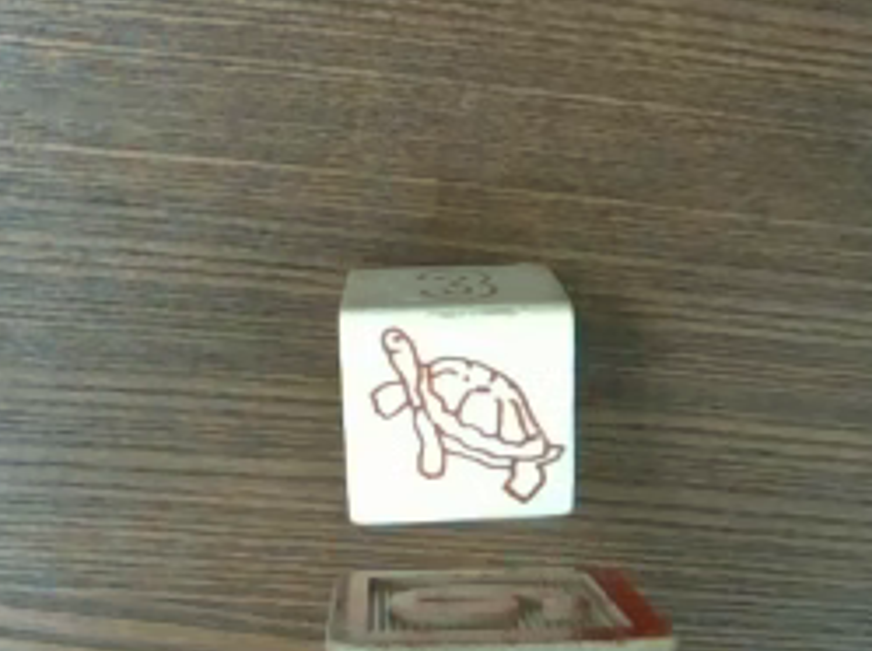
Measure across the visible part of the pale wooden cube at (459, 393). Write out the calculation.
Physical size ≈ 2.9 cm
Opposite edges: (346, 398), (573, 389)
Size in the image = √((573 − 346)² + (398 − 389)²) = 227 px
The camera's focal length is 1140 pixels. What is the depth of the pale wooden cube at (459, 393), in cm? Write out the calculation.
Depth = focal length × physical size / size in the image = 1140 × 2.9 / 227 = 14.6 cm
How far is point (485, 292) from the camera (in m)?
0.154
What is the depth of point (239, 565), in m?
0.183
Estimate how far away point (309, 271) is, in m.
0.172
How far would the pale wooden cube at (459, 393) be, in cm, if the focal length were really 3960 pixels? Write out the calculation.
Depth = focal length × physical size / size in the image = 3960 × 2.9 / 227 = 50.6 cm
